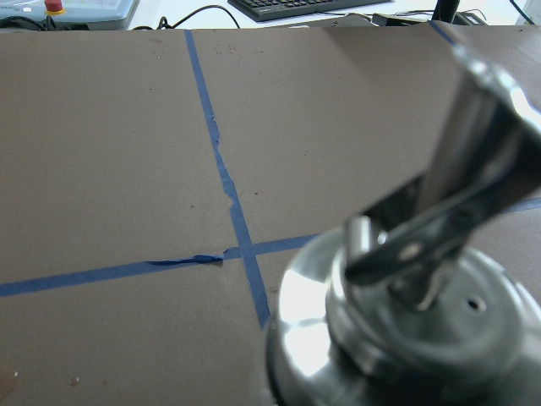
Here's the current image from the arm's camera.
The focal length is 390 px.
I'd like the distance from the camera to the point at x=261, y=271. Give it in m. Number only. 0.277
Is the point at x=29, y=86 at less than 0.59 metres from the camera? yes
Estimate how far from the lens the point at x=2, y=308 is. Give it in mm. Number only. 239
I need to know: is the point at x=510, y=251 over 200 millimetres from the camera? yes
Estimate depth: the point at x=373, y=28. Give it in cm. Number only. 62.6
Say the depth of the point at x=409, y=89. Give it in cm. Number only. 49.2
